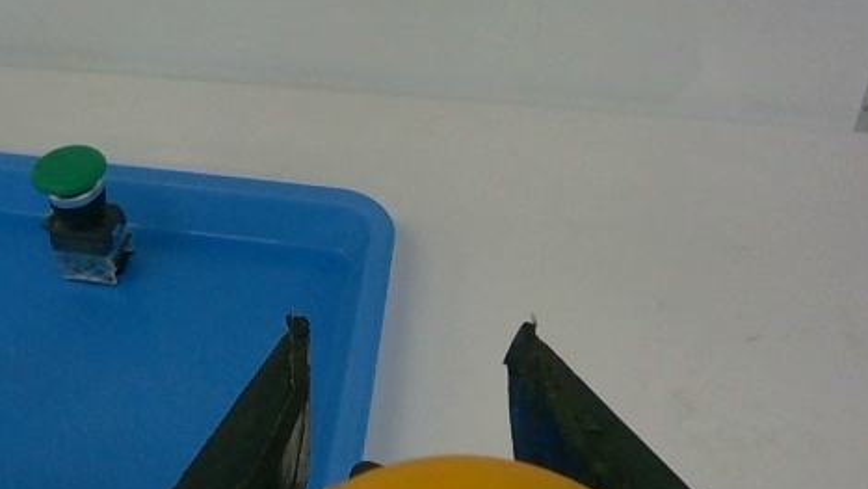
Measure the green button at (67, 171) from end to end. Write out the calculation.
Actual size ≈ 3.6 cm
Edge pixels: (34, 171), (105, 171)
Apparent size = 105 - 34 = 71 px
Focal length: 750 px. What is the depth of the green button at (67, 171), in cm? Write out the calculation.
Depth = focal length · actual size / apparent size = 750 · 3.6 / 71 = 38.0 cm
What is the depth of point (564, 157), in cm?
51.0
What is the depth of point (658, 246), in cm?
44.7
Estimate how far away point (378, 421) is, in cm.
35.3
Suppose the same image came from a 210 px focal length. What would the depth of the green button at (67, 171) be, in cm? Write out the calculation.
Depth = focal length · actual size / apparent size = 210 · 3.6 / 71 = 10.6 cm
